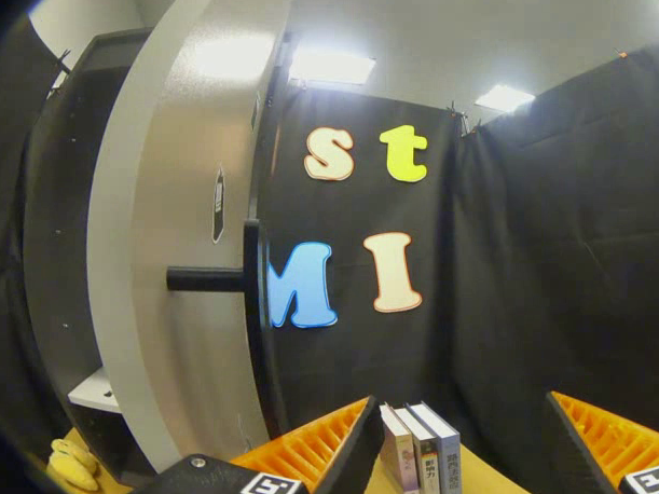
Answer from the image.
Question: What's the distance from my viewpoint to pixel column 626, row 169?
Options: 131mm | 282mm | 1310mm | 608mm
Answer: 608mm

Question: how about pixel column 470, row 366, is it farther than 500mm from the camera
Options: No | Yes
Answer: Yes

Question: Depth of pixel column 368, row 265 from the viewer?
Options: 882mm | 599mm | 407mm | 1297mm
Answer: 1297mm

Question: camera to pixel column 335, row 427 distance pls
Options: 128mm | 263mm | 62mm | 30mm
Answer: 128mm

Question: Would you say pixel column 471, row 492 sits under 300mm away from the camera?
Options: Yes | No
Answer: No

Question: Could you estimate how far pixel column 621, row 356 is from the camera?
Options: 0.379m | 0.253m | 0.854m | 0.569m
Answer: 0.569m

